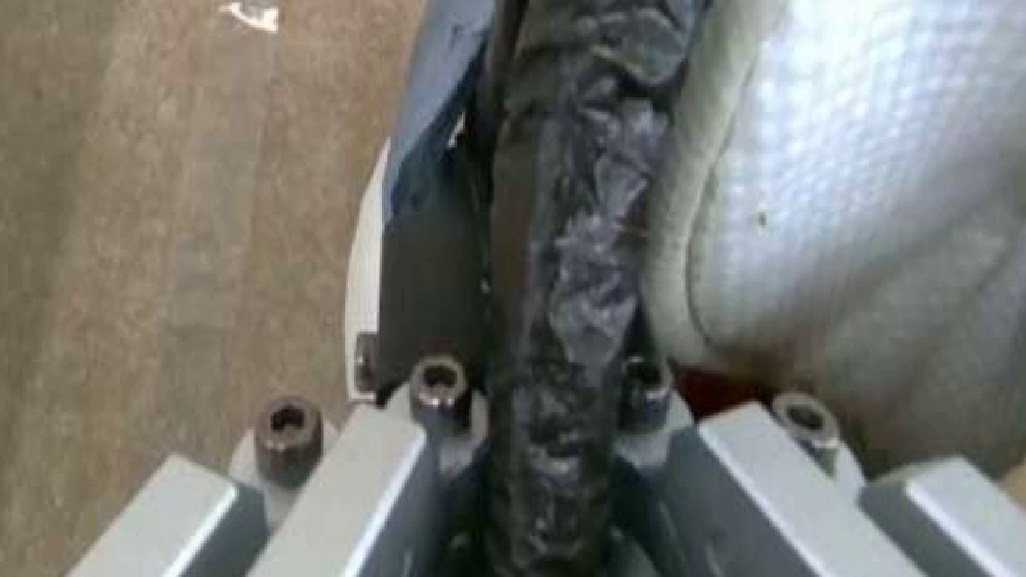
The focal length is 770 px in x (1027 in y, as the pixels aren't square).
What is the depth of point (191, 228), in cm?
49.1
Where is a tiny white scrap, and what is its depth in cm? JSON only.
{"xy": [261, 17], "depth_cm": 54.7}
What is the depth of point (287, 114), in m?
0.529
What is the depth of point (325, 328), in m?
0.488
